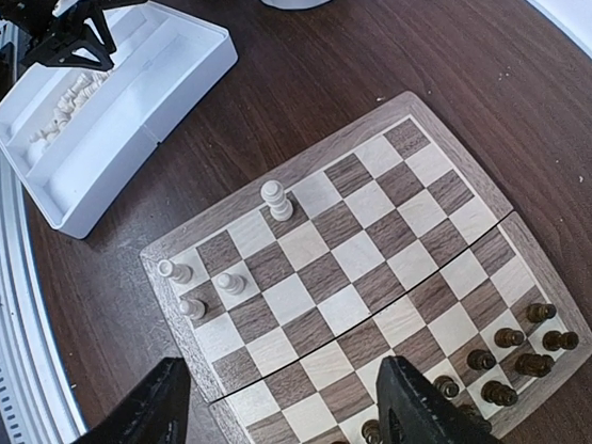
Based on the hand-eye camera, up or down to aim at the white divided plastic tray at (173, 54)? Needs to go up.
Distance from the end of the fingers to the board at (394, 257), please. Looks like 0.186 m.
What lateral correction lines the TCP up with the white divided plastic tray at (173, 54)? It comes to 0.130 m left.
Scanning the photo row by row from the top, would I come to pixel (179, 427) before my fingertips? No.
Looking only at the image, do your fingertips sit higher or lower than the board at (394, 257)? In the image, the fingertips appear lower than the board at (394, 257).
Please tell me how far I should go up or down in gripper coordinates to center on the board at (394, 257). Move the gripper 0.066 m down.
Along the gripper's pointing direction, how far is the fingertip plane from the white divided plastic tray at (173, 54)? 0.379 m in the pointing direction.
